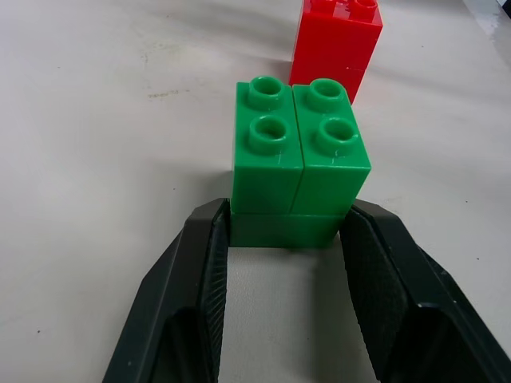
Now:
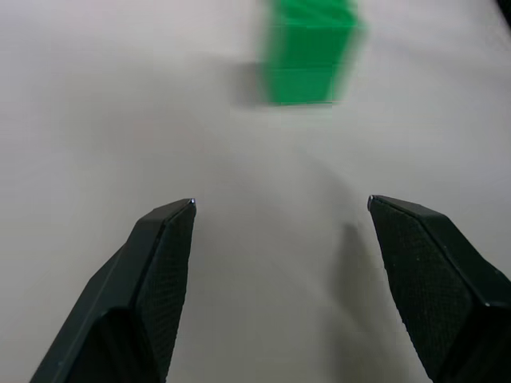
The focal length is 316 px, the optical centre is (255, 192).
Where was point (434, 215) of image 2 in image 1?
on the gripper
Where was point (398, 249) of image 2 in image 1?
on the gripper
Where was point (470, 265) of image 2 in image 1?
on the gripper
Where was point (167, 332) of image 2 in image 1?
on the gripper
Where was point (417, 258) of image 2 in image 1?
on the gripper
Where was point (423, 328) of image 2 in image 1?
on the gripper
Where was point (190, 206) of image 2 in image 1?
on the gripper
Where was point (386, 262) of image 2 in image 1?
on the gripper
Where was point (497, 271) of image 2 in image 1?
on the gripper
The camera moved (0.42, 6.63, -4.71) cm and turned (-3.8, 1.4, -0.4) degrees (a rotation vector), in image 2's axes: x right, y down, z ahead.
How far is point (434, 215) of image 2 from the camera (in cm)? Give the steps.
Same point in image 1: it moves with the camera, so can't triangulate
Depth ≈ 7.4 cm
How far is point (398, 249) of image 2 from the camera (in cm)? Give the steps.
Same point in image 1: it moves with the camera, so can't triangulate
Depth ≈ 8.3 cm
